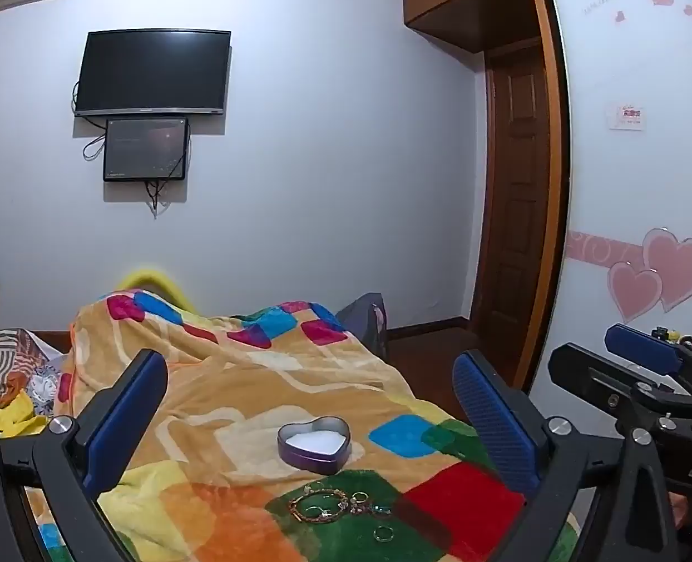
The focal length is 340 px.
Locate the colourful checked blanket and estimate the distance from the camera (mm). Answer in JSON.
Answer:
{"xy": [226, 398], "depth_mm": 511}

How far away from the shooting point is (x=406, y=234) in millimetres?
2059

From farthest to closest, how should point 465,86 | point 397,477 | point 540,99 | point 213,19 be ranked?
point 465,86
point 540,99
point 213,19
point 397,477

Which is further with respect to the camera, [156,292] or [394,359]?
[394,359]

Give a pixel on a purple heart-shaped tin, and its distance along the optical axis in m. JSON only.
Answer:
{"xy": [309, 462], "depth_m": 0.392}

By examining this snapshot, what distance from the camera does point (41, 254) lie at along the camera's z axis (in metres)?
1.154

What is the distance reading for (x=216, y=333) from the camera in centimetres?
91.1

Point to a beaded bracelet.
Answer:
[316, 505]

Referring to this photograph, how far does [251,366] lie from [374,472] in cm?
31.9

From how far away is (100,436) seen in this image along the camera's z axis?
2.55 inches

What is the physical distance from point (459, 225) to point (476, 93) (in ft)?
3.239

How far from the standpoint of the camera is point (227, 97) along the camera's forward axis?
139.5 cm

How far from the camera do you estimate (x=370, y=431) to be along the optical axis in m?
0.487

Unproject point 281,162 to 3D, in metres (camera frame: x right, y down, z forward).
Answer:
(-0.313, -0.587, 1.606)

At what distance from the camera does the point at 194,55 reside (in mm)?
1205

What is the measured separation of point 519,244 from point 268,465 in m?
2.015

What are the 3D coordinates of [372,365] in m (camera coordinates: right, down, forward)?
(0.070, 0.217, 0.862)

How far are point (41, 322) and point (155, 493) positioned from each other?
1628mm

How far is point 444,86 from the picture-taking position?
1.935 meters

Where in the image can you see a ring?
[384, 534]

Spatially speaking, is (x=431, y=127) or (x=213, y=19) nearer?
(x=213, y=19)
